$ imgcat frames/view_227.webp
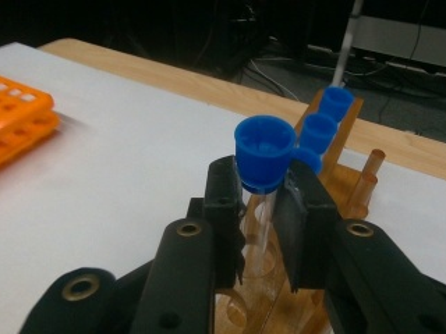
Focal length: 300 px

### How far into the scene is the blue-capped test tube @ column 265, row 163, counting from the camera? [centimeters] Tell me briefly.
Its depth is about 7.1 cm.

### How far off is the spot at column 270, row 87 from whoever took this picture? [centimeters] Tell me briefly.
Maybe 170.2 cm.

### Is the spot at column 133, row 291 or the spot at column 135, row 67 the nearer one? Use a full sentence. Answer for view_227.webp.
It looks like the spot at column 133, row 291 is nearer.

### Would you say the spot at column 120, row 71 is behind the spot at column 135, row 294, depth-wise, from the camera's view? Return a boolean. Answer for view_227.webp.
True

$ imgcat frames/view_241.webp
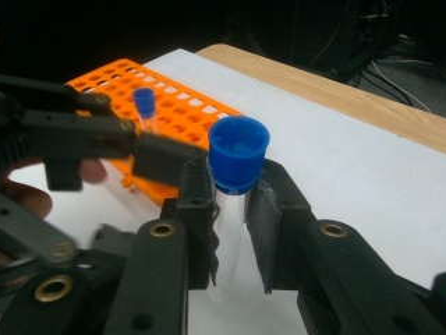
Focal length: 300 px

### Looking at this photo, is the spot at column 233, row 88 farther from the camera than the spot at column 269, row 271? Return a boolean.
True

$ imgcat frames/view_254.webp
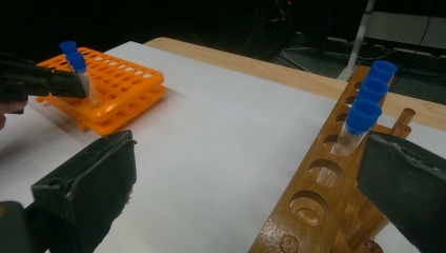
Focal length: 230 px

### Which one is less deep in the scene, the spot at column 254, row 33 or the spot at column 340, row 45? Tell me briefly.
Looks like the spot at column 254, row 33.

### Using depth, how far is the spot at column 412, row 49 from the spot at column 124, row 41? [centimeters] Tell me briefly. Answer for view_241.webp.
About 158.6 cm apart.

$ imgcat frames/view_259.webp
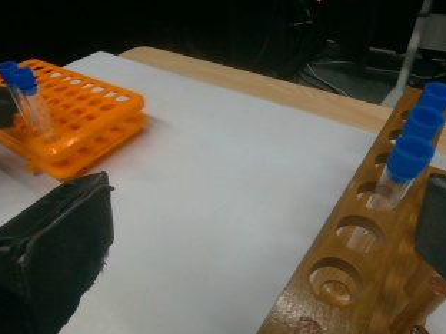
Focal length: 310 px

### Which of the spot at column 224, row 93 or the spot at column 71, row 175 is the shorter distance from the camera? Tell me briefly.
Closer: the spot at column 71, row 175

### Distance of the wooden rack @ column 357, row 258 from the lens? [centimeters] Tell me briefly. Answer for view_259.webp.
About 14.0 cm.

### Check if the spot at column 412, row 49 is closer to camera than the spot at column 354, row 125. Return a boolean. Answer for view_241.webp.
False

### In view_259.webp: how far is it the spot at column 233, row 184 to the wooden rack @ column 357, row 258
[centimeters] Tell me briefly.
Straight line: 17.3 cm.

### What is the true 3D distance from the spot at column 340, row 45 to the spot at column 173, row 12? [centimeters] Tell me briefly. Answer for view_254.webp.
About 138.7 cm apart.

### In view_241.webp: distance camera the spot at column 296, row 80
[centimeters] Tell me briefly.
49.1 cm.

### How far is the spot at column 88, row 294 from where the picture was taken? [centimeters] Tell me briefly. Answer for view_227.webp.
Around 5.5 cm.

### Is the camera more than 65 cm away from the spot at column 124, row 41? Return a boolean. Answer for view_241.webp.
True

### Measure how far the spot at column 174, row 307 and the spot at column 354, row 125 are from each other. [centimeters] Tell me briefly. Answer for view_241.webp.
Roughly 36.7 cm.

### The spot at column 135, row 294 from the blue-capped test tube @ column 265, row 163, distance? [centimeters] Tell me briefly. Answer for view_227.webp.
Just about 4.0 cm.

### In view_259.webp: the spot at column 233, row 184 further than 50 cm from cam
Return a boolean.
False

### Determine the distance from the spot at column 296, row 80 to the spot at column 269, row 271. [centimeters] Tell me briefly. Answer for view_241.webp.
Roughly 45.4 cm in a straight line.

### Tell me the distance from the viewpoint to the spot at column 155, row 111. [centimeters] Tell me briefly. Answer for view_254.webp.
Maybe 36.1 cm.

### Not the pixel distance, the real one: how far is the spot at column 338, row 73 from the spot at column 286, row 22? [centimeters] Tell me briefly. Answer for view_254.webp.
Roughly 57.4 cm in a straight line.

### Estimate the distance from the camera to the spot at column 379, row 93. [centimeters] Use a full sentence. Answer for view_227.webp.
The camera is 161.3 cm from the spot at column 379, row 93.

